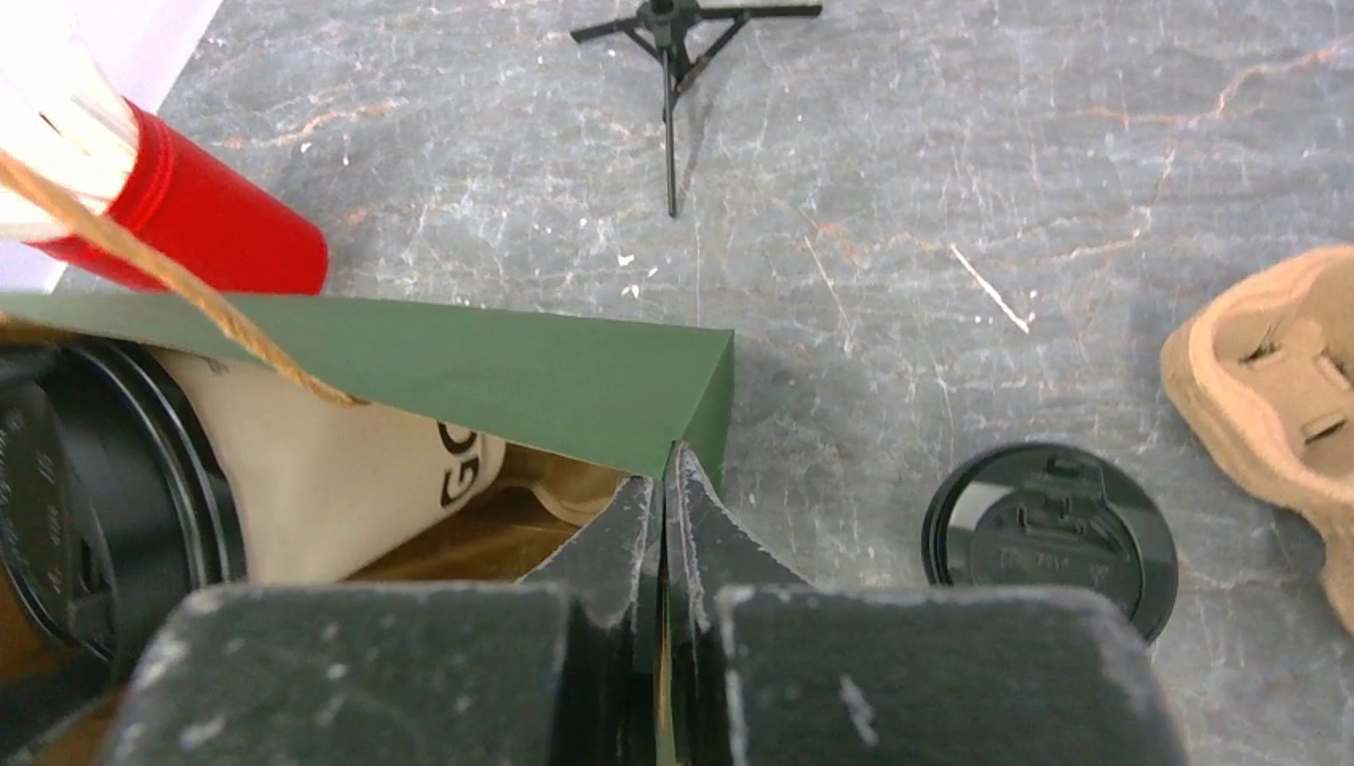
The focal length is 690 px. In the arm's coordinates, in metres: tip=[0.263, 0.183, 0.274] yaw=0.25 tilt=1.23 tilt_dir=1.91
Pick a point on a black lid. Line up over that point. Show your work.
Black lid: pixel (1041, 517)
Going straight down, the gripper lands at: (778, 560)
Offset right in the image ≈ 0.111 m
Offset up in the image ≈ 0.005 m
Image right, in the arm's axes = (cos(yaw), sin(yaw)) = (cos(0.25), sin(0.25)) = (0.969, 0.247)
Image up, in the arm's axes = (-sin(yaw), cos(yaw)) = (-0.247, 0.969)
Move = offset right · image right + offset up · image up = 0.111 · (0.969, 0.247) + 0.005 · (-0.247, 0.969) = (0.106, 0.032) m
Target = tip + move = (0.263, 0.183) + (0.106, 0.032) = (0.369, 0.215) m
Distance to move = √(0.106² + 0.032²) = 0.111 m
Lined up before the move (within 0.02 m)? 0.111 ≥ 0.02, so no
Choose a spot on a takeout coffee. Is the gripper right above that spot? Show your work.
Takeout coffee: pixel (190, 477)
Going straight down, the gripper lands at: (778, 560)
Offset right in the image ≈ -0.100 m
Offset up in the image ≈ -0.004 m
Image right, in the arm's axes = (cos(yaw), sin(yaw)) = (cos(0.25), sin(0.25)) = (0.969, 0.247)
Image up, in the arm's axes = (-sin(yaw), cos(yaw)) = (-0.247, 0.969)
Move = offset right · image right + offset up · image up = -0.100 · (0.969, 0.247) + (-0.004) · (-0.247, 0.969) = (-0.096, -0.029) m
Target = tip + move = (0.263, 0.183) + (-0.096, -0.029) = (0.167, 0.154) m
Distance to move = √((-0.096)² + (-0.029)²) = 0.100 m
Lined up (within 0.02 m)? 0.100 ≥ 0.02, so no
